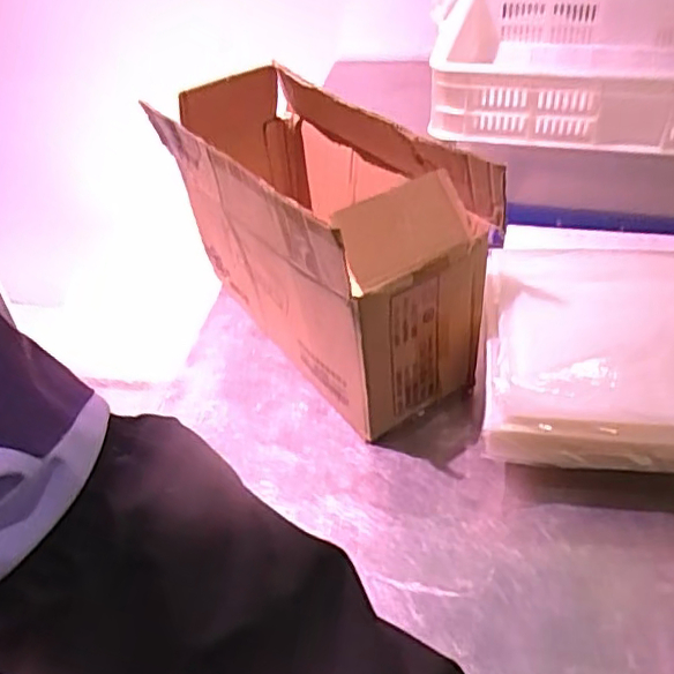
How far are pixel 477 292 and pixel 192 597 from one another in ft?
1.671

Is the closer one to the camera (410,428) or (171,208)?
(410,428)

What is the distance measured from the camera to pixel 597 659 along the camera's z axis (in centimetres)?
53.4

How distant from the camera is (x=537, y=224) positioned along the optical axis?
0.960m

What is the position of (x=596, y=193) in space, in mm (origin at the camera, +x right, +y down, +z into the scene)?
(394, -218, 1054)

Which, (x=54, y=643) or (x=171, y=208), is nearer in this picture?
(x=54, y=643)

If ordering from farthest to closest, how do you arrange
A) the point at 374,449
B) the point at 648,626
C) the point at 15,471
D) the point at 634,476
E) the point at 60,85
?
the point at 60,85 → the point at 374,449 → the point at 634,476 → the point at 648,626 → the point at 15,471

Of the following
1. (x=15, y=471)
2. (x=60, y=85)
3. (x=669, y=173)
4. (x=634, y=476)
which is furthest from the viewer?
(x=669, y=173)

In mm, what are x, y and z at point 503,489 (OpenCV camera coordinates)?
(159, 146, 664)

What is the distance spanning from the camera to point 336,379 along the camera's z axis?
709 mm

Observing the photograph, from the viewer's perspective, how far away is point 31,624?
0.256 meters

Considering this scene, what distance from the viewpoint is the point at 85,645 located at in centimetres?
25.8

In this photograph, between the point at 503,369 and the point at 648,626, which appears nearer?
the point at 648,626

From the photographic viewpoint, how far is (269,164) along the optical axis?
89.1 centimetres

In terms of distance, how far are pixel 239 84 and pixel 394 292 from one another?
413mm

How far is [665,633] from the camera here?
546 mm

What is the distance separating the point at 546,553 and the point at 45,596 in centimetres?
47.0

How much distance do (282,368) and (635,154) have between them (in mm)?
546

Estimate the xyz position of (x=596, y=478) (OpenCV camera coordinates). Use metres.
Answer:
(0.238, 0.130, 0.637)

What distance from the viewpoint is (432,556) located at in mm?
618

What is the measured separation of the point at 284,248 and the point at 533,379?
25.1 cm

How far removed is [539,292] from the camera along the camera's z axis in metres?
0.710

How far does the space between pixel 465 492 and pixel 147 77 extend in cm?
55.4
